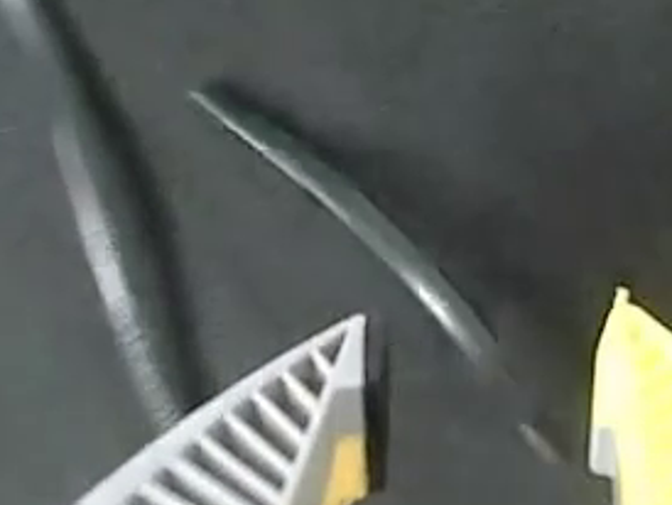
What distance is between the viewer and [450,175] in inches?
6.89

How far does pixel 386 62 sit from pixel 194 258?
0.150ft

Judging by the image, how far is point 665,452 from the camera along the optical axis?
0.106 m

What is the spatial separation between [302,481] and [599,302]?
0.073 metres

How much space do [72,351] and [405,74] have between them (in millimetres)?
73

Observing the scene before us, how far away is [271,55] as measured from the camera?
0.190 metres

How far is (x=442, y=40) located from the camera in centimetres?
17.9

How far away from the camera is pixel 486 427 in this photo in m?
0.167

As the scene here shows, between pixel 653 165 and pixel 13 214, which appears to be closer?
pixel 653 165

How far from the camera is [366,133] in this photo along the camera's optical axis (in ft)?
0.595

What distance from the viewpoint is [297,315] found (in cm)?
18.1

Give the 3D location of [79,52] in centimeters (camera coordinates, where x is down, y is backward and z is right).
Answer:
(-3.6, -20.4, -4.6)

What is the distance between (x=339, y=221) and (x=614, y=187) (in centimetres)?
4.4

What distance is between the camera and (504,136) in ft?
0.567

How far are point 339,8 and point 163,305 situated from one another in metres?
0.058

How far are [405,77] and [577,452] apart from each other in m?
0.065

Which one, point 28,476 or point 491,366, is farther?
point 28,476

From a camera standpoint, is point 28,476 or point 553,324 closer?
point 553,324

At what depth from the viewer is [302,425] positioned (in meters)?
0.116

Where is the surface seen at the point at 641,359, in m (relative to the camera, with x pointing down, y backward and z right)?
(0.012, -0.123, 0.034)

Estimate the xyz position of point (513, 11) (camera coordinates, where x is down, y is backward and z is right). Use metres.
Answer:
(-0.039, -0.176, 0.028)
